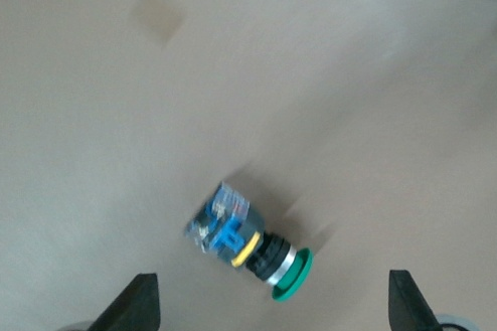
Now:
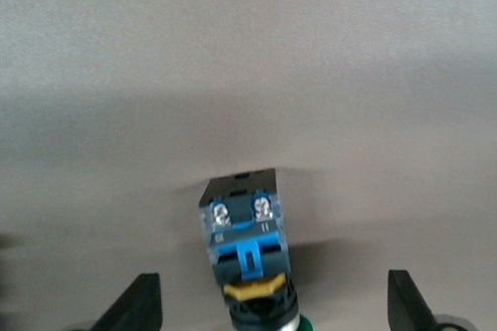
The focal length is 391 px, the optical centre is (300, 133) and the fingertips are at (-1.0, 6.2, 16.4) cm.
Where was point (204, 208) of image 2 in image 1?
[189, 233]
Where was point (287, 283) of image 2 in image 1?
[261, 237]
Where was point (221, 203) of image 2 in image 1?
[196, 224]
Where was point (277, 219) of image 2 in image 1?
[229, 208]
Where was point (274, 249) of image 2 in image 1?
[240, 223]
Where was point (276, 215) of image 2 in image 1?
[227, 207]
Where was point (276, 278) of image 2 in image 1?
[252, 238]
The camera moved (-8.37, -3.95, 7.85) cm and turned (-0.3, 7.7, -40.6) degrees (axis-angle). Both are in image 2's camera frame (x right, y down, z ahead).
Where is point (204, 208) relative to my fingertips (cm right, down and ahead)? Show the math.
Same point in image 1: (189, 233)
Lens distortion: small
With the camera's turn undone = (189, 233) rotated by (0.3, -7.7, 40.6) degrees = (93, 116)
Disparity in x = 93 − 204 = -111 px
Pixels from centre = 93 − 300 = -207 px
Depth = (focal length × move right − pixels from centre × move ahead) ÷ disparity = (391 × (-8.37) − (-207) × 7.85) ÷ (-111) = (-3272.67 − (-1624.95)) ÷ (-111) = -1647.72 ÷ (-111) = 14.8 cm
Right of the camera = (x − centre x) × depth ÷ focal length = (204 − 300) × 14.8 ÷ 391 = -3.6 cm
Down from the camera = (y − centre y) × depth ÷ focal length = (208 − 133) × 14.8 ÷ 391 = 2.8 cm
From the fingertips = (right, down, depth) − fingertips = (-3.6, 2.8, 14.8) − (-1.0, 6.2, 16.4) = (-2.6, -3.4, -1.6) cm
Between the fingers? no
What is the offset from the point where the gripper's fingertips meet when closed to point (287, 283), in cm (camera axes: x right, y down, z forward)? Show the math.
Same point in image 1: (261, 237)
Lens distortion: small
With the camera's turn undone = (261, 237) rotated by (0.3, -7.7, 40.6) degrees = (151, 168)
Disparity in x = 151 − 287 = -136 px
Pixels from centre = 151 − 300 = -149 px
Depth = (focal length × move right − pixels from centre × move ahead) ÷ disparity = (391 × (-8.37) − (-149) × 7.85) ÷ (-136) = (-3272.67 − (-1169.65)) ÷ (-136) = -2103.02 ÷ (-136) = 15.5 cm
Right of the camera = (x − centre x) × depth ÷ focal length = (287 − 300) × 15.5 ÷ 391 = -0.5 cm
Down from the camera = (y − centre y) × depth ÷ focal length = (283 − 133) × 15.5 ÷ 391 = 5.9 cm
From the fingertips = (right, down, depth) − fingertips = (-0.5, 5.9, 15.5) − (-1.0, 6.2, 16.4) = (0.5, -0.3, -0.9) cm
Between the fingers? yes
